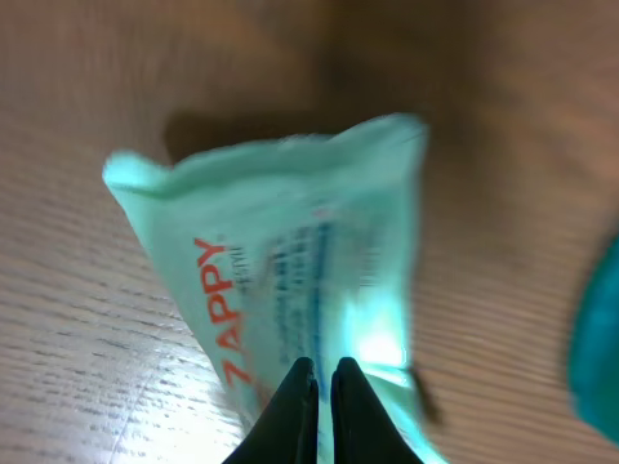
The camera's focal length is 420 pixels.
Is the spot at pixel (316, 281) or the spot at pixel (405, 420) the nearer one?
spot at pixel (316, 281)

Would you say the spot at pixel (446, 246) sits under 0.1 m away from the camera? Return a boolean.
false

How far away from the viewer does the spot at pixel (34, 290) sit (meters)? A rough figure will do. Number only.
0.13

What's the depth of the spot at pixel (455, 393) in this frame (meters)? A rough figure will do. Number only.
0.16

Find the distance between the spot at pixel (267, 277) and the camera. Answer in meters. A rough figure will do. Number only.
0.13

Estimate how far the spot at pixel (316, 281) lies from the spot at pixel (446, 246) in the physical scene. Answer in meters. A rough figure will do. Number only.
0.05

